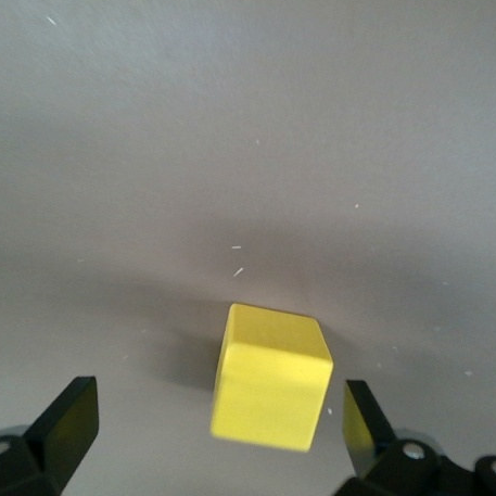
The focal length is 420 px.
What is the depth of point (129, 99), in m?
0.21
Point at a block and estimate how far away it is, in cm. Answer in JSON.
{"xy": [270, 377], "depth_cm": 19.0}
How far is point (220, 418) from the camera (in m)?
0.19
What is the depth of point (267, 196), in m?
0.22
